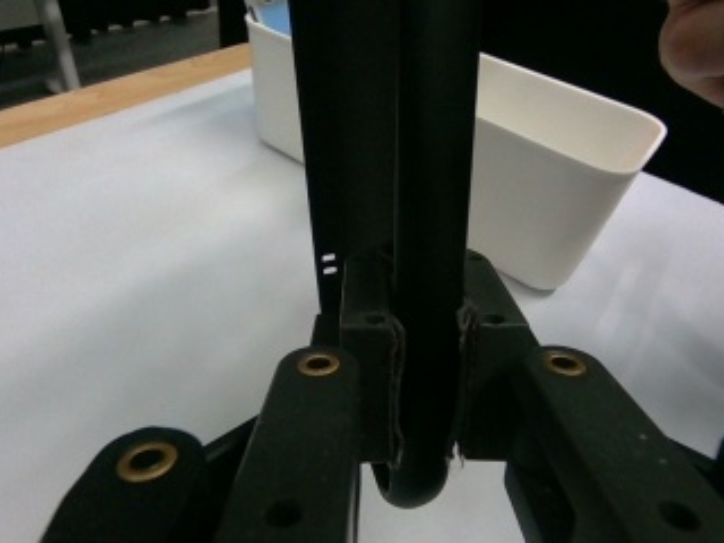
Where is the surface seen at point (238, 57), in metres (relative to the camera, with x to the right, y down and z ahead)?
(-0.147, -0.254, 0.584)

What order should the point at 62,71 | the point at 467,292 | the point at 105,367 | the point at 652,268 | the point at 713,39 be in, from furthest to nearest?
the point at 62,71 → the point at 652,268 → the point at 105,367 → the point at 713,39 → the point at 467,292

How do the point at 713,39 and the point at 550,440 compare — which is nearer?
the point at 550,440

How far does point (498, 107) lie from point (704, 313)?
0.657 feet

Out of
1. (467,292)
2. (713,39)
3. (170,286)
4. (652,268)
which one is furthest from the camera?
(652,268)

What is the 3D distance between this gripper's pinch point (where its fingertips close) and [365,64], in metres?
0.06

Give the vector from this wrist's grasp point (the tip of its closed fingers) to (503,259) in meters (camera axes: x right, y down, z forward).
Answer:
(0.079, -0.015, 0.197)

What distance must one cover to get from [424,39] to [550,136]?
312mm

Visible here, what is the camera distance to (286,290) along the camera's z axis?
286 mm

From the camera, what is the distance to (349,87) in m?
0.12

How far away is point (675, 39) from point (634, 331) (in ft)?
0.74

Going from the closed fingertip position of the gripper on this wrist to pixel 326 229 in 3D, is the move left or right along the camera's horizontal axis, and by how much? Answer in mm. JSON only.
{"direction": "left", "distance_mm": 22}

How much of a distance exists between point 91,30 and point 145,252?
2.24 meters

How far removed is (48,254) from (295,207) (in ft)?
0.50

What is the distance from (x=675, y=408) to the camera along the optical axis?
26.2 centimetres

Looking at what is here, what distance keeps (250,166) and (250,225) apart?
7.2cm

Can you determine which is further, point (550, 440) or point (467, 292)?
point (467, 292)

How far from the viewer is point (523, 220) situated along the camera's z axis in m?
0.28

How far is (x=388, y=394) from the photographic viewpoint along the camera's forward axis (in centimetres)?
8.1

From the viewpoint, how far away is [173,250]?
0.30 m

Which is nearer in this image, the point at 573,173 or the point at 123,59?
the point at 573,173

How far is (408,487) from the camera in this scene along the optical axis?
0.09 metres

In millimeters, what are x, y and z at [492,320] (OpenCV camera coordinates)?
(22, 8, 82)

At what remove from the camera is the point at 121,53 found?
2.02 metres

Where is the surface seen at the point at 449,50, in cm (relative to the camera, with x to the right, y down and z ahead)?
(1.2, -3.1, 6.8)

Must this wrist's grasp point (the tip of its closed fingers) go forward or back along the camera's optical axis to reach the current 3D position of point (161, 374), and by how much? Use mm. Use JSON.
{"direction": "forward", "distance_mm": 122}

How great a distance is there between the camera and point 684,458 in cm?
5.4
